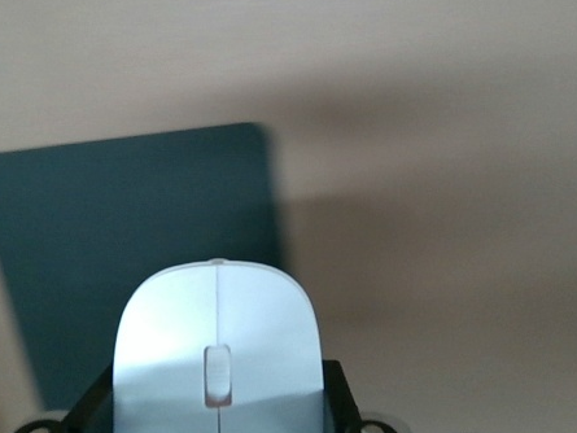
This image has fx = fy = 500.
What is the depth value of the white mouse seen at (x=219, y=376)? 0.137 meters.
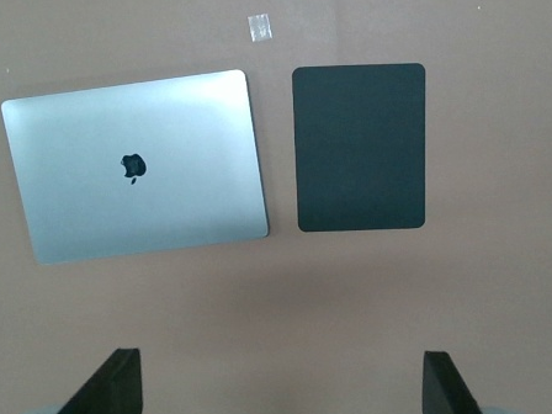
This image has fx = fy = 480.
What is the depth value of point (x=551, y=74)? 0.552 meters.
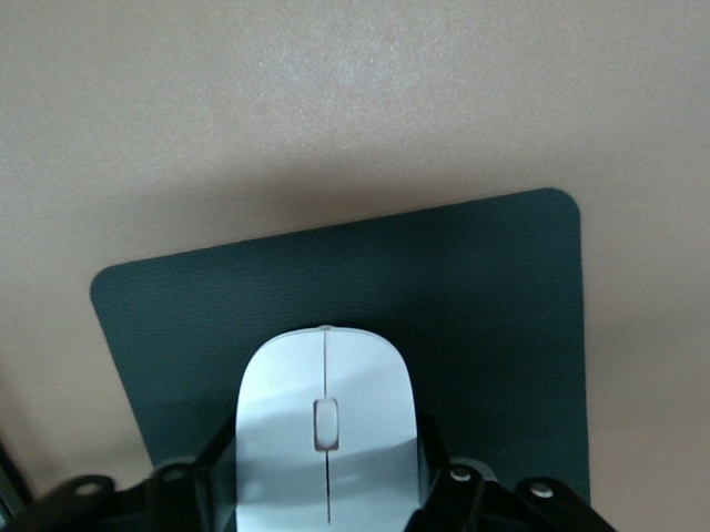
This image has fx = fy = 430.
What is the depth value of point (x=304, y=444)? 0.135 meters.
